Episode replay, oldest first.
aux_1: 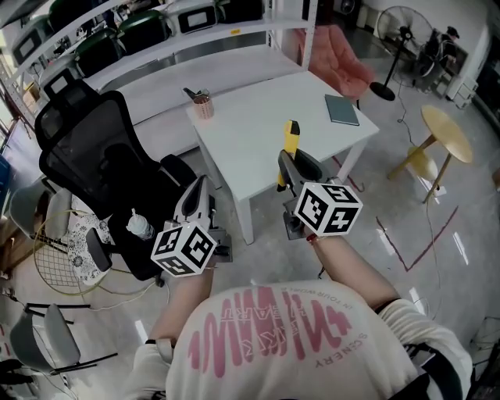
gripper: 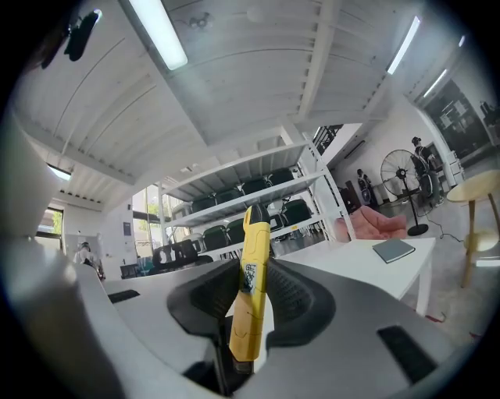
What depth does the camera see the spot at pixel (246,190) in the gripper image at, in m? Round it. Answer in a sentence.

The scene depth at the spot at pixel (246,190) in the gripper image is 1.4 m.

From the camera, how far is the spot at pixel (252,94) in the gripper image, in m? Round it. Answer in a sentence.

The camera sees the spot at pixel (252,94) in the gripper image at a depth of 1.5 m.

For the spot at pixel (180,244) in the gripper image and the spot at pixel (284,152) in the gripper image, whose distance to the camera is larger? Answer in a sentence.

Comparing the spot at pixel (180,244) in the gripper image with the spot at pixel (284,152) in the gripper image, the object at greater depth is the spot at pixel (284,152) in the gripper image.

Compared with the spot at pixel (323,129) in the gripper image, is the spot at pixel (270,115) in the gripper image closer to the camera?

Yes.

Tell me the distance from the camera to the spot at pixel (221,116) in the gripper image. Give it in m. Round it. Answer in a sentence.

The depth of the spot at pixel (221,116) in the gripper image is 1.7 m.

